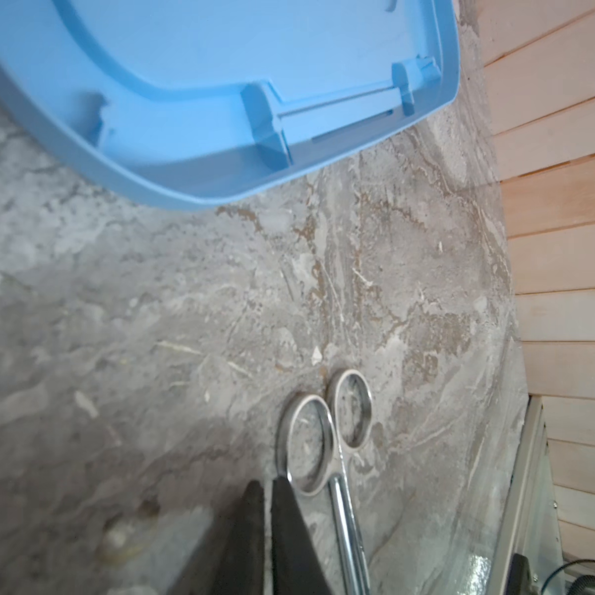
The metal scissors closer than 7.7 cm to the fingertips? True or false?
True.

